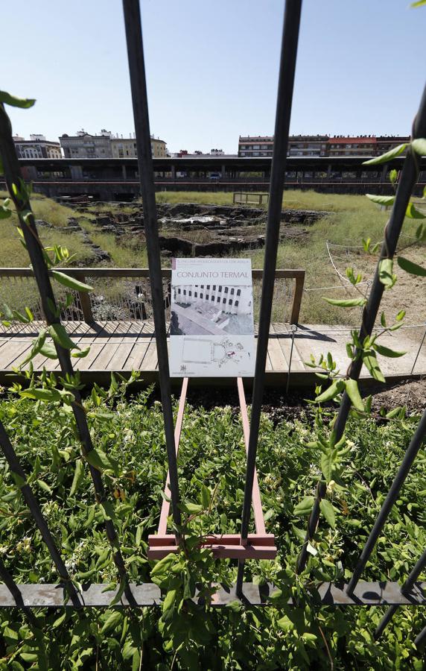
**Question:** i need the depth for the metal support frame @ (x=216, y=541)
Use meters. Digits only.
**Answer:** 2.05

